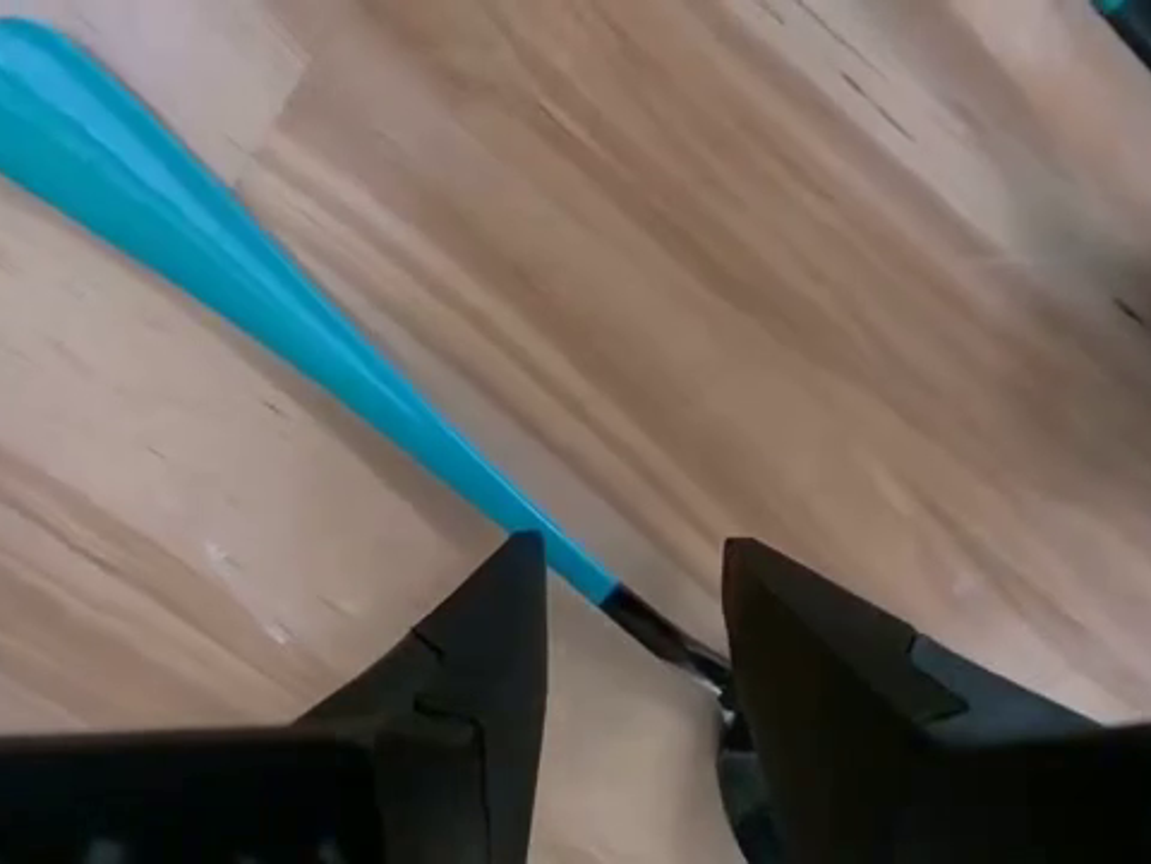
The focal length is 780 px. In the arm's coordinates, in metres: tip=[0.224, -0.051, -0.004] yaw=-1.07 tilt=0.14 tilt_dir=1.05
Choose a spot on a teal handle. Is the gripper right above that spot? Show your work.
Teal handle: at (46, 116)
Going straight down, the gripper lands at: (655, 543)
Gap right in the picture ≈ -0.080 m
Gap up in the picture ≈ 0.058 m
Picture right, in the arm's axes = (cos(yaw), sin(yaw)) = (cos(-1.07), sin(-1.07)) = (0.480, -0.877)
Picture up, in the arm's axes = (-sin(yaw), cos(yaw)) = (0.877, 0.480)
Move = gap right · picture right + gap up · picture up = -0.080 · (0.480, -0.877) + 0.058 · (0.877, 0.480) = (0.012, 0.098) m
New position = tip + move = (0.224, -0.051) + (0.012, 0.098) = (0.236, 0.047) m
Length of the move = √(0.012² + 0.098²) = 0.099 m
Lined up (within 0.02 m)? 0.099 ≥ 0.02, so no
